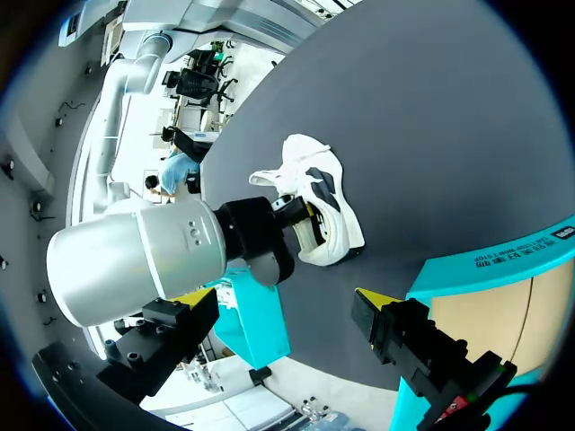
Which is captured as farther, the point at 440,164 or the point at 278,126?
the point at 278,126

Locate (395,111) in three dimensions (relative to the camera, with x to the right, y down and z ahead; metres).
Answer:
(0.197, -0.194, 0.257)

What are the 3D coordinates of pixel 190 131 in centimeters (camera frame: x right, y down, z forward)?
(-193.6, -179.5, 319.3)

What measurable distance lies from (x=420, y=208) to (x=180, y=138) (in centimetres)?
223.2

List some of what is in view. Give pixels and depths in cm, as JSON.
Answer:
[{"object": "shoe", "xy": [319, 201], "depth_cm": 30.5}]

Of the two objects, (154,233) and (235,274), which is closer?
(154,233)

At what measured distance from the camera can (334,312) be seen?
389 millimetres

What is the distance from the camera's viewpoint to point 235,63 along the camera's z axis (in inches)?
97.37

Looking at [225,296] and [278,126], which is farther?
[225,296]

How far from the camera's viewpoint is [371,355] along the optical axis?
30.7 centimetres

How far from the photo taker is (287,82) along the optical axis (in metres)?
0.461

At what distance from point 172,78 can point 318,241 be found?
2921mm

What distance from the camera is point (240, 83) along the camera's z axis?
2287 mm

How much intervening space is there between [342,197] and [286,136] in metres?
0.252

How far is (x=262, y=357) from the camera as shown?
45.1cm

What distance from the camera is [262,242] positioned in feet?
0.711

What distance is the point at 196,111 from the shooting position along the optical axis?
3.481m

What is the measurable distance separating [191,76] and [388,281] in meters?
3.215
